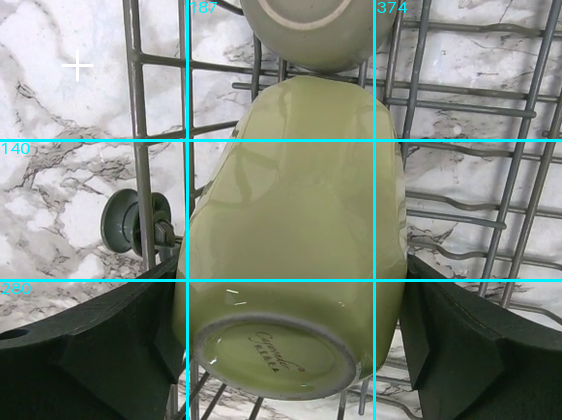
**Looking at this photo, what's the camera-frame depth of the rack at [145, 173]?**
14 cm

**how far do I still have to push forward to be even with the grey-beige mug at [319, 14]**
6 cm

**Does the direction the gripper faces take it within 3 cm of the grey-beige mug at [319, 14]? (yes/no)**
no

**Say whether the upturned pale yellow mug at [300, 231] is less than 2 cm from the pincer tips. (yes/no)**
no

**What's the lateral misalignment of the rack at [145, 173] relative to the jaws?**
left: 6 cm

